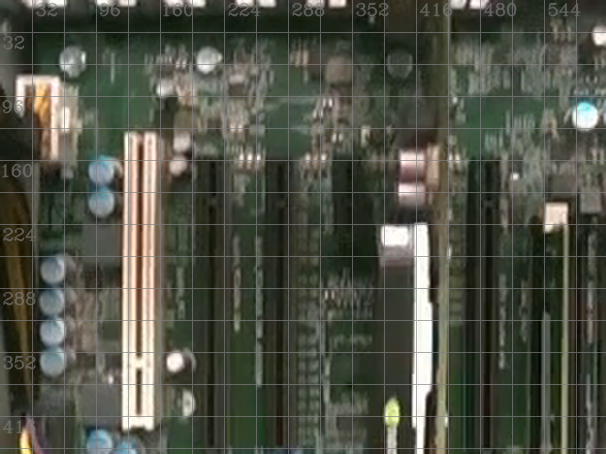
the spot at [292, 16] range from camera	0.274 m
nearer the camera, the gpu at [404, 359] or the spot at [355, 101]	the gpu at [404, 359]
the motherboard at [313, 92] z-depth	0.274 m
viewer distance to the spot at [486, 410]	0.261 m
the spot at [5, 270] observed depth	0.261 m
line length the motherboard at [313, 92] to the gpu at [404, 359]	0.112 m
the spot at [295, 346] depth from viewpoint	0.268 m
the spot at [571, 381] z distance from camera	0.260 m
